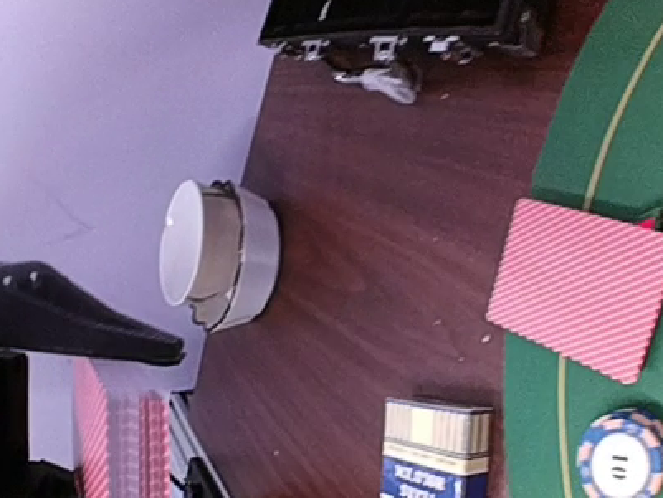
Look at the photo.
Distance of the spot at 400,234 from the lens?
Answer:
14.3 inches
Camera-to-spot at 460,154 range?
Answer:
12.8 inches
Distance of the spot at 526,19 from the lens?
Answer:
10.1 inches
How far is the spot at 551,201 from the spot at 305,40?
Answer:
9.6 inches
